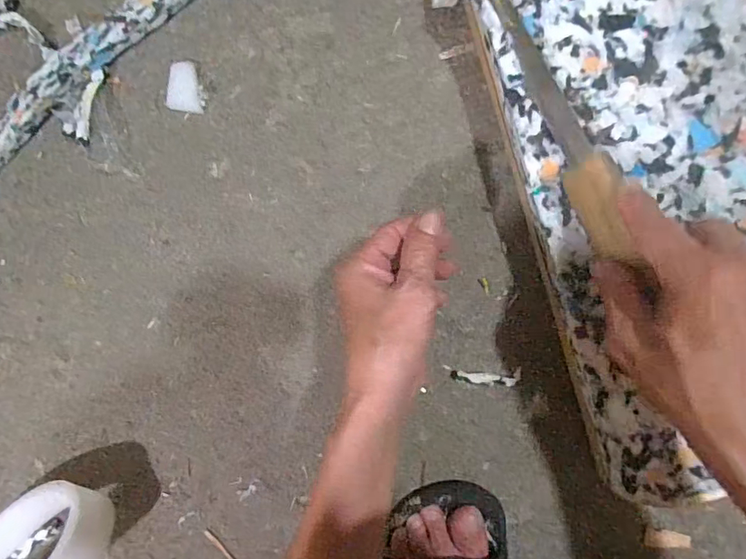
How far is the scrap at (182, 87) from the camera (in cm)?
41.4
